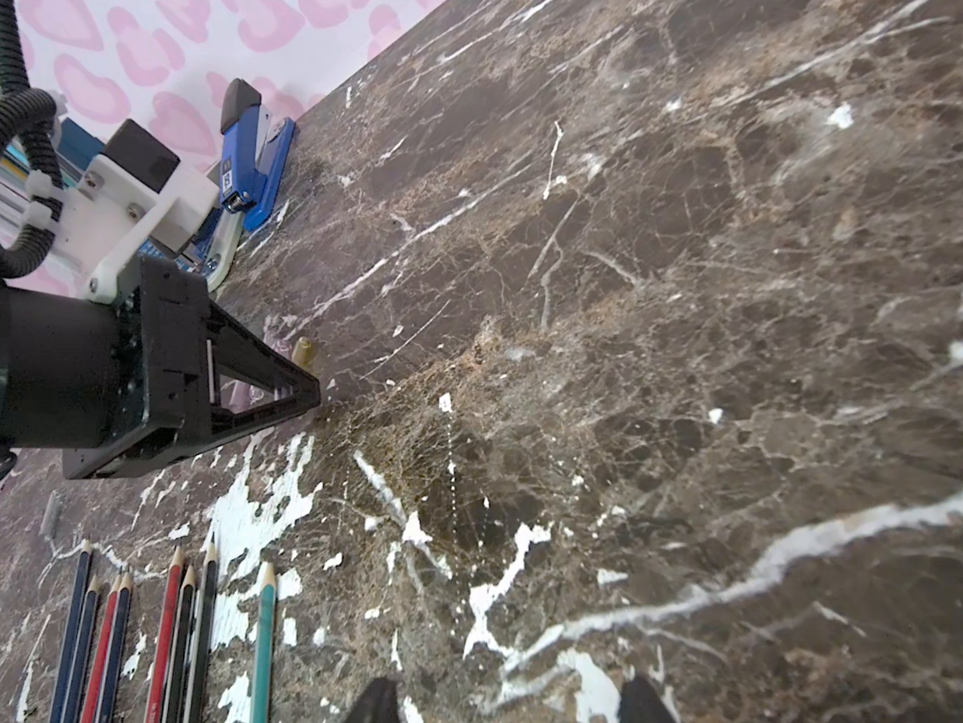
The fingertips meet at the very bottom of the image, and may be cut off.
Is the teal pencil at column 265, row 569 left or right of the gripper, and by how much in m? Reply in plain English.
Maybe 0.12 metres to the left.
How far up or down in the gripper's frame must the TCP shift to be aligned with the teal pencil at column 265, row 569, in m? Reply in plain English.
The gripper should go 0.10 metres down.
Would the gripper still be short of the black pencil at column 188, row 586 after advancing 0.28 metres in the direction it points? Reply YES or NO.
NO
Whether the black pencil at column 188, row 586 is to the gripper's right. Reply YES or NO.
NO
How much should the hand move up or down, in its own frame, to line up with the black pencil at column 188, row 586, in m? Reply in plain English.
Move the gripper 0.13 metres down.
